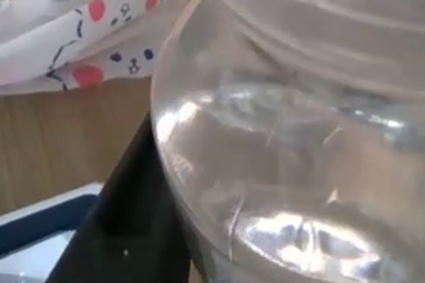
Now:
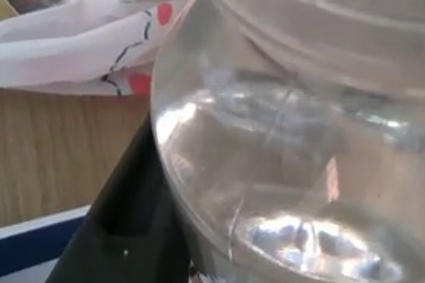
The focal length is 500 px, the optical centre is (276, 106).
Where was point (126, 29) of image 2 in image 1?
[60, 29]
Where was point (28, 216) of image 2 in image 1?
out of view
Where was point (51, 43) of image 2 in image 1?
out of view
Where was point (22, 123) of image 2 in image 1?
out of view
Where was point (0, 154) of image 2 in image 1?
out of view
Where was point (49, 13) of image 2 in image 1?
out of view
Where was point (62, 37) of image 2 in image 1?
out of view
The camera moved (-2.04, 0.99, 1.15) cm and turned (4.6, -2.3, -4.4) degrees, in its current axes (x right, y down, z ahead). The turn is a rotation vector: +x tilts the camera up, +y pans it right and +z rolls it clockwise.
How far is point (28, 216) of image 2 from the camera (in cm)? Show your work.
Same point in image 1: out of view, so can't triangulate
Estimated depth ≈ 22.4 cm
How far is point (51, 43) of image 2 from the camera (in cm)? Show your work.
Same point in image 1: out of view, so can't triangulate
Estimated depth ≈ 18.0 cm
